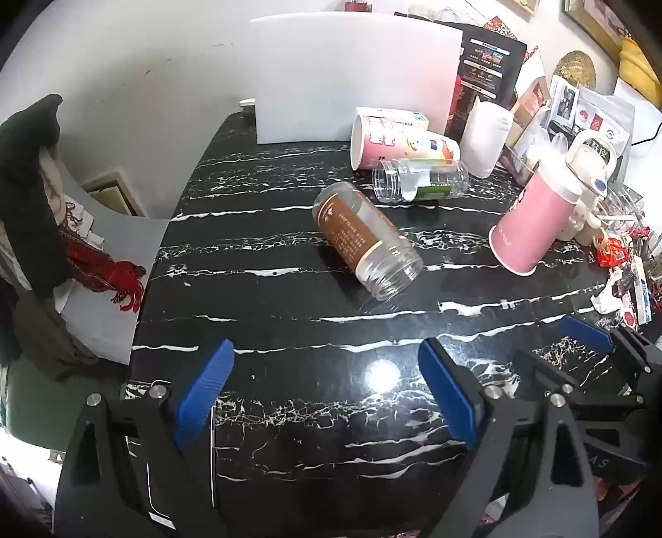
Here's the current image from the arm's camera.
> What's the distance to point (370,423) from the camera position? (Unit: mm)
roughly 183 millimeters
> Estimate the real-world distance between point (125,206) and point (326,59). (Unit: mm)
roughly 846 millimeters
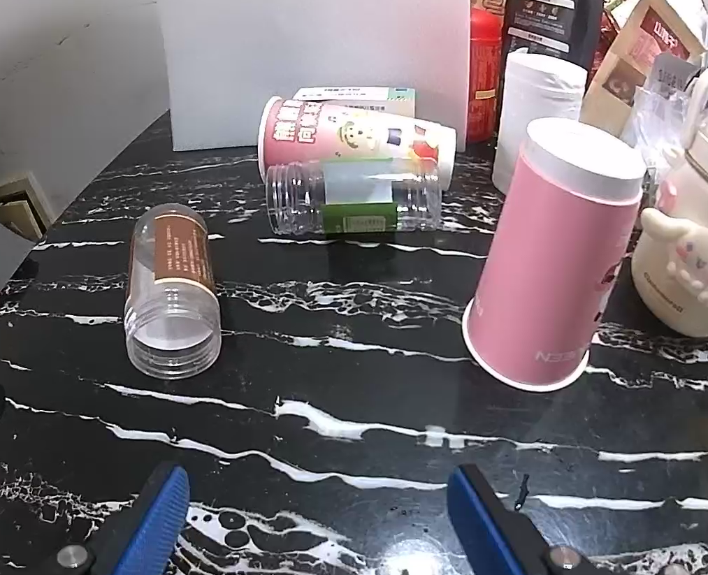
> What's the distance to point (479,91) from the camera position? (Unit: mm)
roughly 418 millimeters
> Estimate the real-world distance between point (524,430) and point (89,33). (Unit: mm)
roughly 868 millimeters
